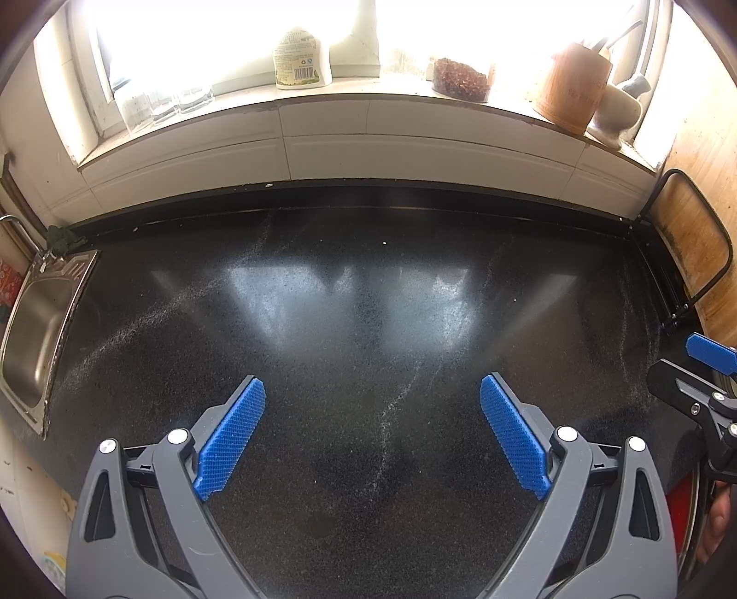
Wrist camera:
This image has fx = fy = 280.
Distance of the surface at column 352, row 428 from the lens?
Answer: It's roughly 25.1cm from the lens.
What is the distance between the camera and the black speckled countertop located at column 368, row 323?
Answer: The depth is 31.1cm.
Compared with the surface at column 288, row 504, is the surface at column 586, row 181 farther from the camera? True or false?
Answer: true
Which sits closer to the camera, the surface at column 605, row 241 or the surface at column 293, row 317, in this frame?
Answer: The surface at column 293, row 317 is closer to the camera.
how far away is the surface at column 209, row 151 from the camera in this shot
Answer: It's about 32.7cm away.
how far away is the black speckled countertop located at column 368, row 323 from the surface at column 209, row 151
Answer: They're about 33.8cm apart.
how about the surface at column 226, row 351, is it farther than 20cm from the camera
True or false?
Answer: true
